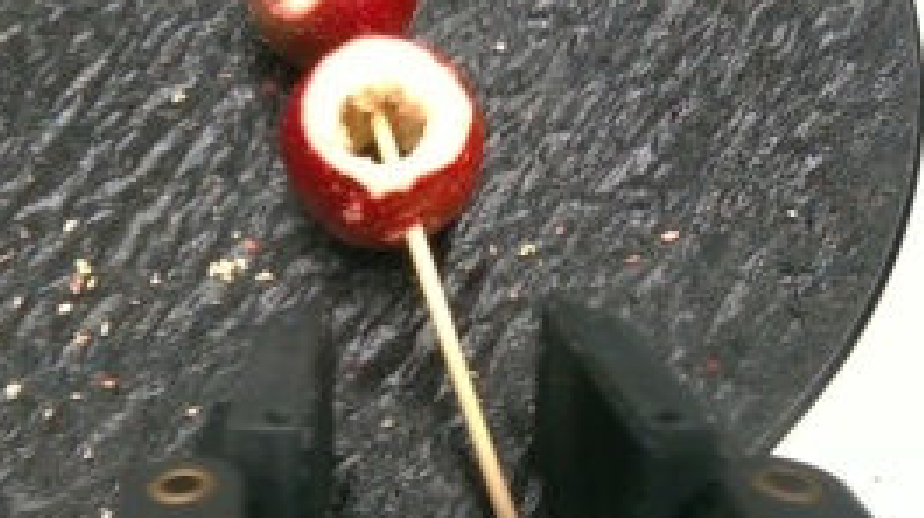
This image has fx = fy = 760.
depth at the red hollowed fruit at [376, 194] - 4 inches
